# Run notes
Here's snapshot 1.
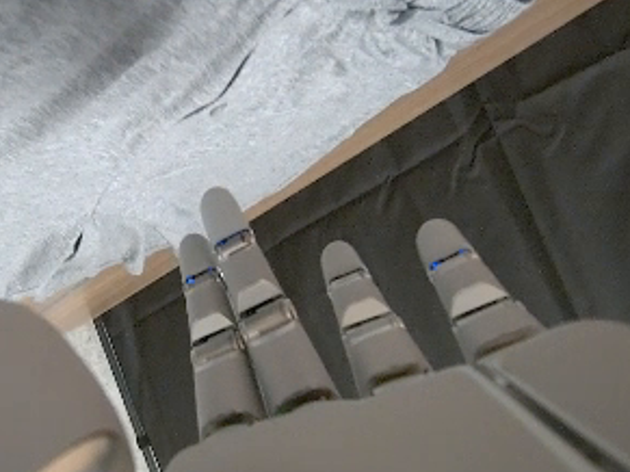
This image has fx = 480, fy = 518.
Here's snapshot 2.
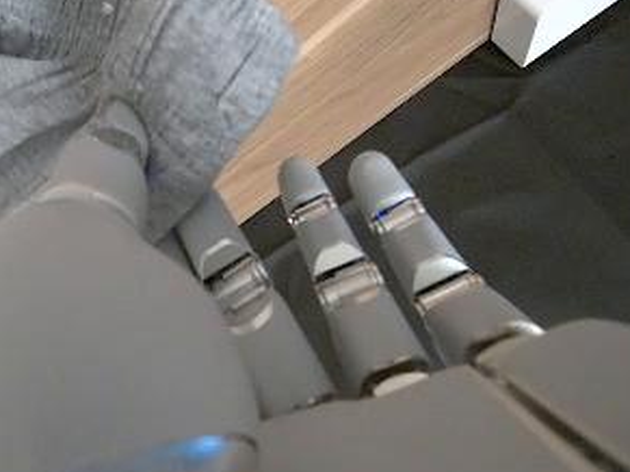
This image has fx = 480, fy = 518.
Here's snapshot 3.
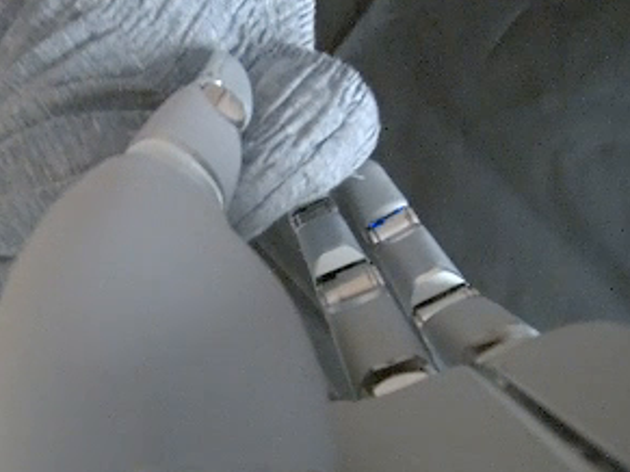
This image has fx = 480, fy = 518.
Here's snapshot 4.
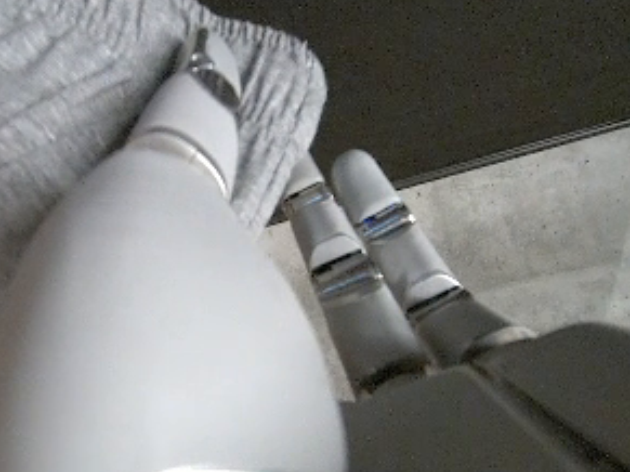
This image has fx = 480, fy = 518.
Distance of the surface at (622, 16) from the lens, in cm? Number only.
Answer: 69.8
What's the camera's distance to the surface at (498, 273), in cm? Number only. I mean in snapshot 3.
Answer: 49.5
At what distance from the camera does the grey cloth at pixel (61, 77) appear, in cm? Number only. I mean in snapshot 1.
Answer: 20.2
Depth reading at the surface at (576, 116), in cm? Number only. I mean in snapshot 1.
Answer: 61.0
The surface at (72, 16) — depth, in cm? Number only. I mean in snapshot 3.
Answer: 13.0
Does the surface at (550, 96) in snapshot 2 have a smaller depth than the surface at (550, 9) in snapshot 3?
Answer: no
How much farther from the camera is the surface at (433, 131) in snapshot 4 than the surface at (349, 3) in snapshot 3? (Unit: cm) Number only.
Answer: 29.7
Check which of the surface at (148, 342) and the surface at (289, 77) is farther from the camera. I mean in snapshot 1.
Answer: surface at (148, 342)
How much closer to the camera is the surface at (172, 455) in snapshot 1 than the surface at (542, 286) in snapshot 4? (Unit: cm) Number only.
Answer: 15.5
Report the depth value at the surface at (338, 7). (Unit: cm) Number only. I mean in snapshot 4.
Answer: 54.3
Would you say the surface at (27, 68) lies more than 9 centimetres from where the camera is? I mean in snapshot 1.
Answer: yes
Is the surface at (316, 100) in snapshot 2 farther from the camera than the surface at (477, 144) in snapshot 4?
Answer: no
